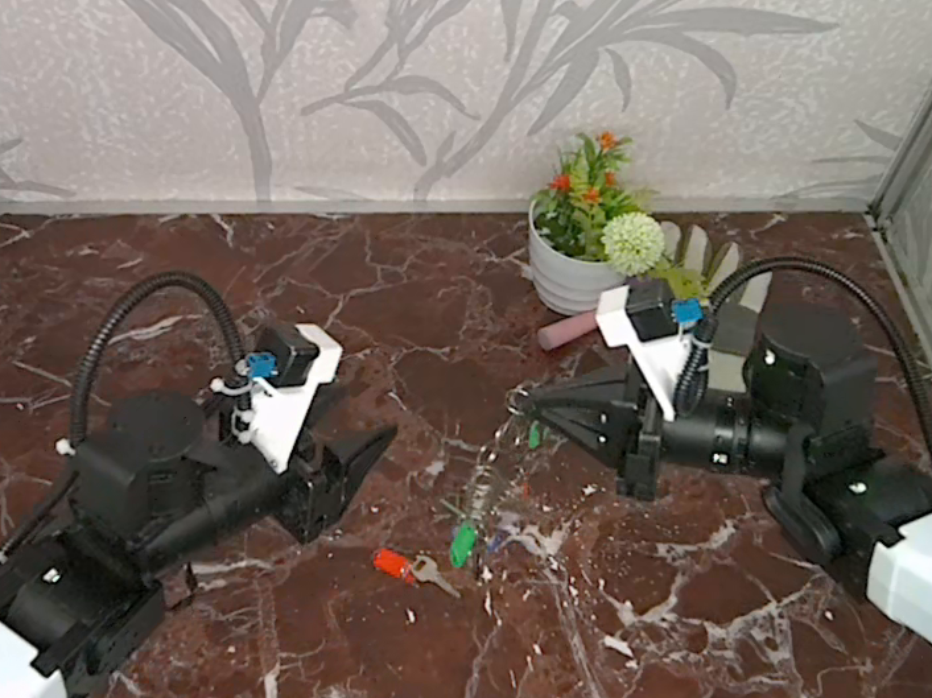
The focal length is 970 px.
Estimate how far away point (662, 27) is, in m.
1.09
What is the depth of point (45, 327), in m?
1.13
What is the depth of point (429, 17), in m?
1.08
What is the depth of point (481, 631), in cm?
89.3
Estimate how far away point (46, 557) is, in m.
0.56
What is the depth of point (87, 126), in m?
1.19
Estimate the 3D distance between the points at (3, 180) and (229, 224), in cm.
30.1
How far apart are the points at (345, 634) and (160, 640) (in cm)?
16.9
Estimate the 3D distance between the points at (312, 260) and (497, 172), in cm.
26.6
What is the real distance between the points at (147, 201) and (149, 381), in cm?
30.3
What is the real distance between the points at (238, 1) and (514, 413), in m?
0.59
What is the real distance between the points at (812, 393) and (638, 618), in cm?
39.5
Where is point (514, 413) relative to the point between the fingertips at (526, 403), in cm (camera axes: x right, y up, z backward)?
-0.8, -0.9, -1.0
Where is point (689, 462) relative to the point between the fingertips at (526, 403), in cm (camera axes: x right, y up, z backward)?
10.5, -3.5, 5.1
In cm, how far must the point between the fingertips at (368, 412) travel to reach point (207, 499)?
15.3
